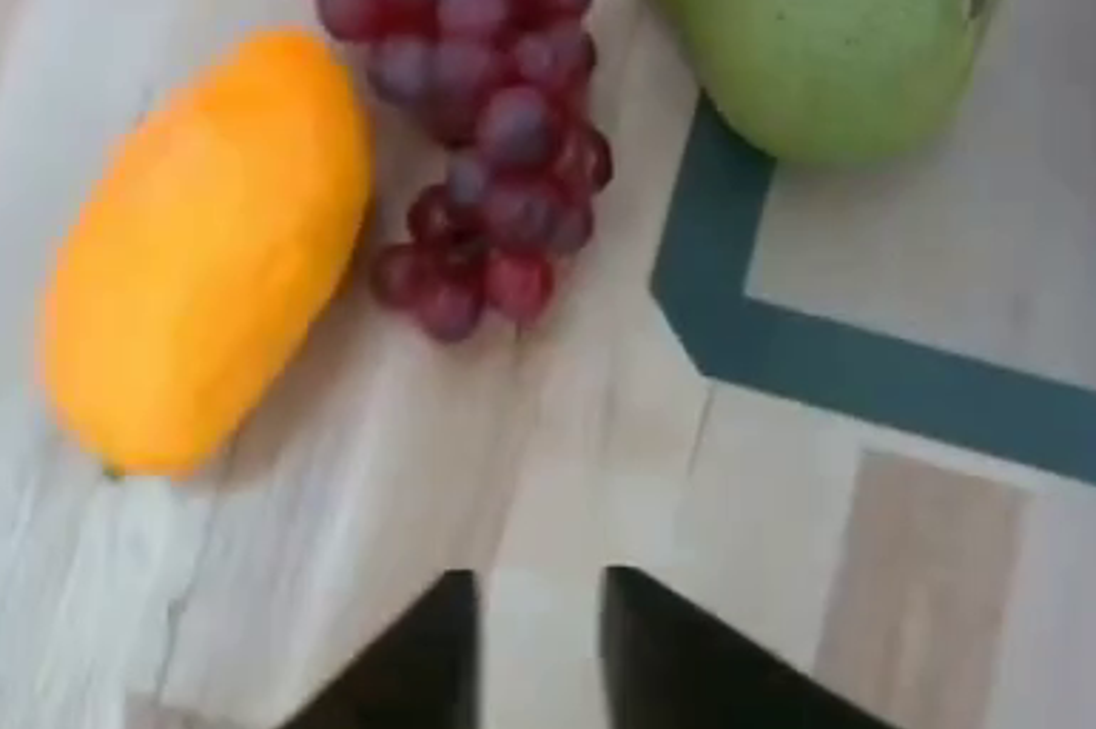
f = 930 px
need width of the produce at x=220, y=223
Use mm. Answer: 58mm
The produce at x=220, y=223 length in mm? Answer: 110mm
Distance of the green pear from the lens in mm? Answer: 206mm
